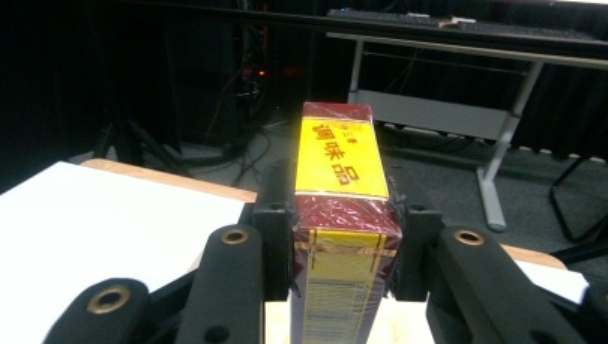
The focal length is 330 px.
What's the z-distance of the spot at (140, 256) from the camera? roughly 0.395 m
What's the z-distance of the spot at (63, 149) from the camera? roughly 1.284 m
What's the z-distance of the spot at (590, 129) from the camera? roughly 1.926 m
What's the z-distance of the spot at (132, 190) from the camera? roughly 0.503 m
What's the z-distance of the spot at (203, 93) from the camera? roughly 1.565 m
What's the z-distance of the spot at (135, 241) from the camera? roughly 0.416 m
